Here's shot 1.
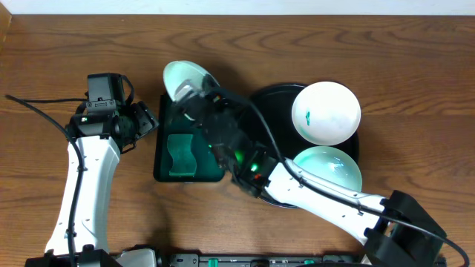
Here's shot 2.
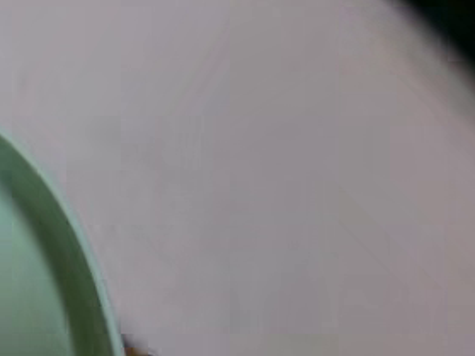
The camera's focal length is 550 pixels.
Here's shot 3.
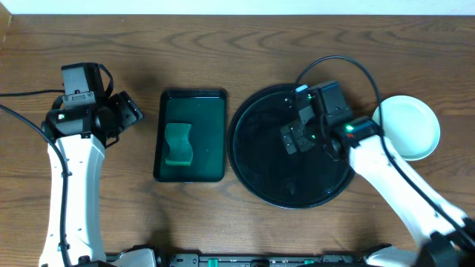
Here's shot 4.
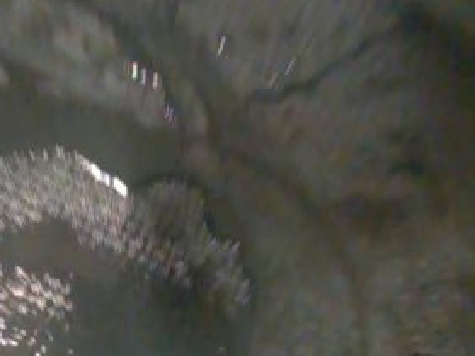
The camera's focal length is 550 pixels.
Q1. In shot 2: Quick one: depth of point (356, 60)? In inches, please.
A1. Somewhere near 18.2 in.

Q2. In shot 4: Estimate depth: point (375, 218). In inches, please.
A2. Looks like 8.2 in.

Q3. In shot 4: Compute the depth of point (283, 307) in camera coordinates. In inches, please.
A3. Close to 7.9 in.

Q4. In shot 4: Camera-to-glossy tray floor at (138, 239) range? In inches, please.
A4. I'd estimate 7.7 in.

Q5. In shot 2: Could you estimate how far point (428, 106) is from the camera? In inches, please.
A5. I'd say 18.5 in.

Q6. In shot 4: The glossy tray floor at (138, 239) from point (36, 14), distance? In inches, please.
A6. That's roughly 3.6 in.

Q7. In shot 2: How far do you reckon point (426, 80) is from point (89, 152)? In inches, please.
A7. About 11.0 in apart.

